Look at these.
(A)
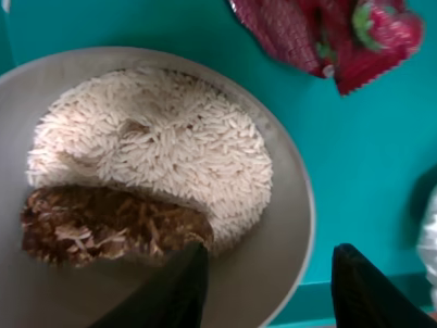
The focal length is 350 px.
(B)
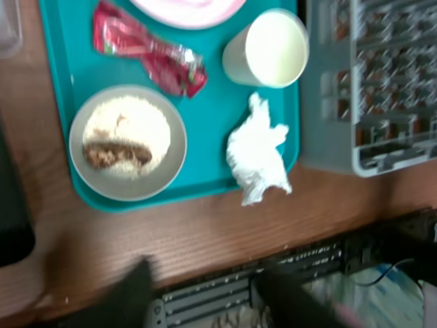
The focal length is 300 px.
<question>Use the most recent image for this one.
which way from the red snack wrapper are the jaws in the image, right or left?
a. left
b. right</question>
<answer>b. right</answer>
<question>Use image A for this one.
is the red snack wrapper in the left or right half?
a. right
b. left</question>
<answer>a. right</answer>
